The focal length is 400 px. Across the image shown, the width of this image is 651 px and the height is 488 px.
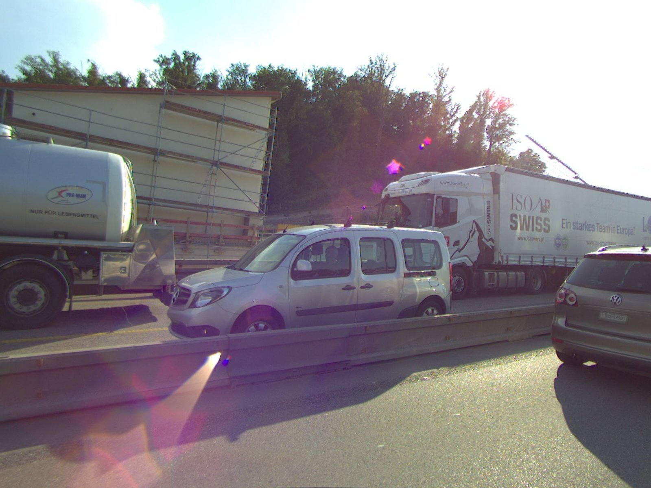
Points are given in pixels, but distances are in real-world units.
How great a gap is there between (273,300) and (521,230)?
11004 millimetres

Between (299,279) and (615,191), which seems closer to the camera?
(299,279)

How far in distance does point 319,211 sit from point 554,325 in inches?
2650

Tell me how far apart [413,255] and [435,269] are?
0.44 m

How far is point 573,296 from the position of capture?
15.1 ft

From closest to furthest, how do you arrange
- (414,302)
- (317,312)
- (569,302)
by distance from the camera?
(569,302)
(317,312)
(414,302)

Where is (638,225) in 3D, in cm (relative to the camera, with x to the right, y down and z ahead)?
(1420, -80, 1832)

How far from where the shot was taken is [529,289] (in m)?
13.8

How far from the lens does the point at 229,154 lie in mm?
19463

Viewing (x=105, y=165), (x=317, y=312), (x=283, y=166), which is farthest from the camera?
(x=283, y=166)

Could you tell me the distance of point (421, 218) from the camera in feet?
36.7

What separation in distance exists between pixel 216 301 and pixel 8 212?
4.22m

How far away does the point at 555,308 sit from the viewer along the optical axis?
15.6 feet

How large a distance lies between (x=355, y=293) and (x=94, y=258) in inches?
217

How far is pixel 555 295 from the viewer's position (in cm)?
488

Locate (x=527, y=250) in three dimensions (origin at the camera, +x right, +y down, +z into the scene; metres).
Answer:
(6.86, 0.20, 13.64)

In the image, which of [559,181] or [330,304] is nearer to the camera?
[330,304]

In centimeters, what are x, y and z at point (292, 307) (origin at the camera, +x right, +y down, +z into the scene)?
(-44, 83, 546)

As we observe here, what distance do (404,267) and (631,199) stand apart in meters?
17.1

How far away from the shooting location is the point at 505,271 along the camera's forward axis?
12943mm

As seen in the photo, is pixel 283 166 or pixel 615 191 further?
pixel 283 166

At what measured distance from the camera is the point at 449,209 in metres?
11.8

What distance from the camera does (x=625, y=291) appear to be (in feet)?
13.7
